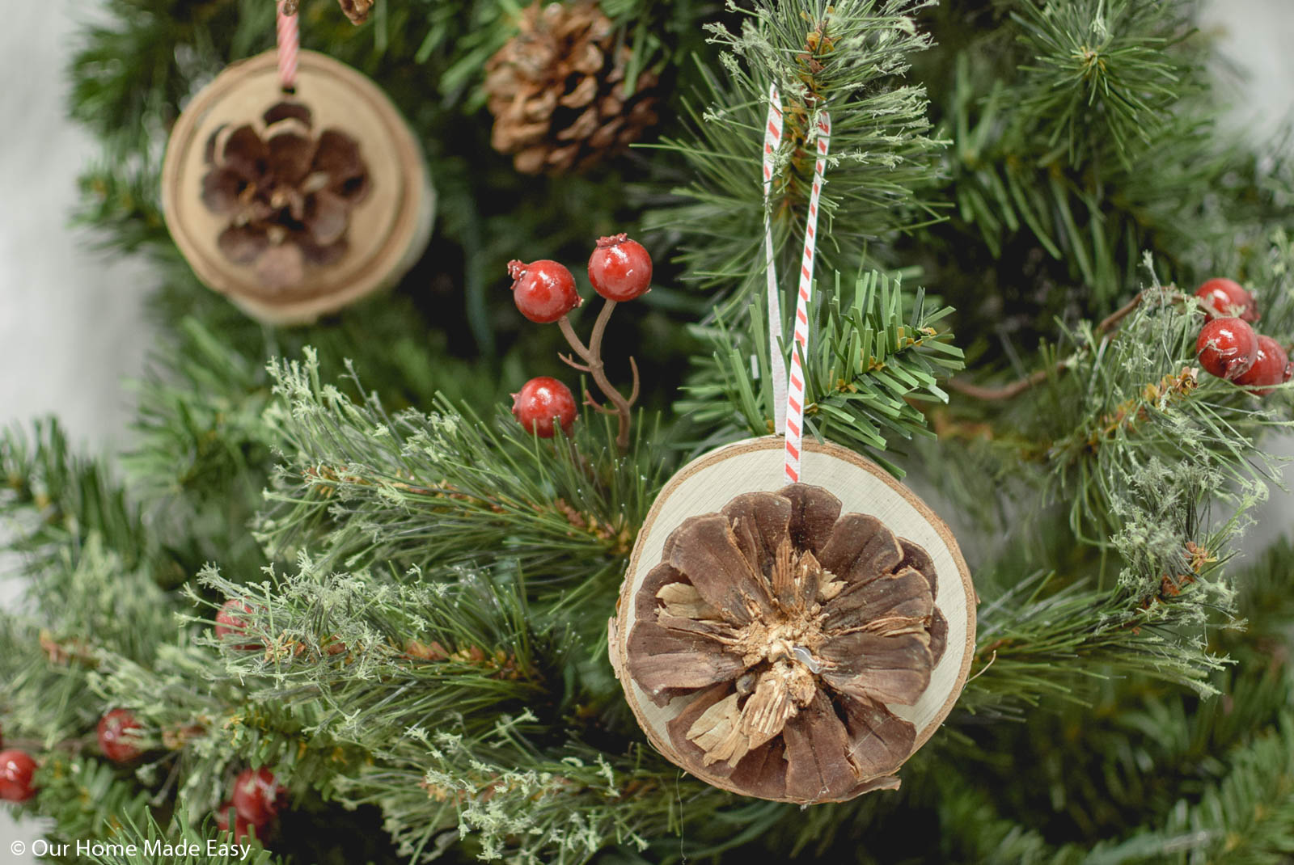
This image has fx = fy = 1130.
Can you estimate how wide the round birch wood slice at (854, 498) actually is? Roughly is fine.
8 centimeters
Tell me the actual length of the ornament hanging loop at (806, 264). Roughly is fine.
8 centimeters
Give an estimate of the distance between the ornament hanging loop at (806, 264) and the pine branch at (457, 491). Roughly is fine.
9 centimeters
